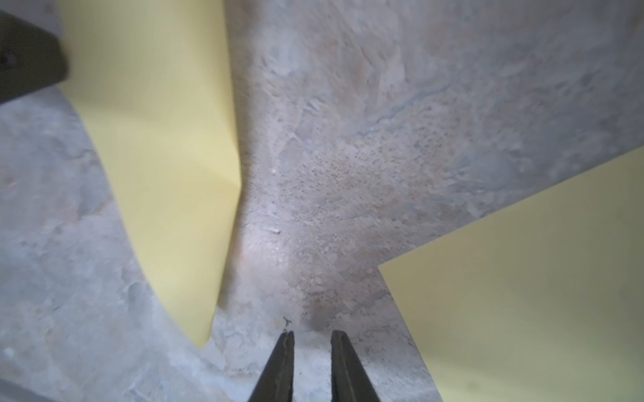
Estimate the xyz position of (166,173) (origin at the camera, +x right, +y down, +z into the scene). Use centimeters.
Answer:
(-6.8, -1.7, 10.6)

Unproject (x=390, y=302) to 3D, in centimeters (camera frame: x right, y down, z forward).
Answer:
(3.6, 3.8, 10.3)

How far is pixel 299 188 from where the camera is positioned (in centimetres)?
9.9

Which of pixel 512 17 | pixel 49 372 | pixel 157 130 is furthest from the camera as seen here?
pixel 49 372

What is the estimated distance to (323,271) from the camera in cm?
10.4

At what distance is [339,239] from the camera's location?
0.100 meters

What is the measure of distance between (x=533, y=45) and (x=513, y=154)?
0.112 ft

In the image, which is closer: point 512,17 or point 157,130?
point 512,17

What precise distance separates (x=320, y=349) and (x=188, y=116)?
0.391ft

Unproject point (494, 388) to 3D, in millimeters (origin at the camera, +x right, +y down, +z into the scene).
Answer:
(84, 75, 103)

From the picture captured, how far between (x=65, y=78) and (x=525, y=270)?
0.705 feet

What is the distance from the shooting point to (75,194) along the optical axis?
0.382 feet

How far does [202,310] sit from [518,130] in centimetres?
15.7

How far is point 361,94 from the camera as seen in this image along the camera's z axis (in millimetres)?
88

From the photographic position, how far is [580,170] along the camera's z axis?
0.270ft

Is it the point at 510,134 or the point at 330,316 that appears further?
the point at 330,316

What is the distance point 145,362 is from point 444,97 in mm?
196

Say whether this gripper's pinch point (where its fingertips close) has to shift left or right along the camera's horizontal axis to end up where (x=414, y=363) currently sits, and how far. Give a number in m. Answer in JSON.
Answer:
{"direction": "right", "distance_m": 0.048}

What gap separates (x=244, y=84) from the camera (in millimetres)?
94

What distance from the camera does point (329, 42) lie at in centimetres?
8.7

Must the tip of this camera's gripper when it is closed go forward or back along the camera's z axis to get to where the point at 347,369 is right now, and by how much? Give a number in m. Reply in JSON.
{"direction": "back", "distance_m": 0.024}

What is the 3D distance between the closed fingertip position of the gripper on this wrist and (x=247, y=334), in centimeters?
4.1

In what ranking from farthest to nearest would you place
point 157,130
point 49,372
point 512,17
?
point 49,372 > point 157,130 > point 512,17

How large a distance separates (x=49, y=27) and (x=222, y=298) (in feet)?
0.457

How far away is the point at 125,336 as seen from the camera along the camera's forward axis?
0.426 feet

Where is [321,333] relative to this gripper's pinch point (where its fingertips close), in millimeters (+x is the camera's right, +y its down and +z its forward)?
(4, 5, 16)
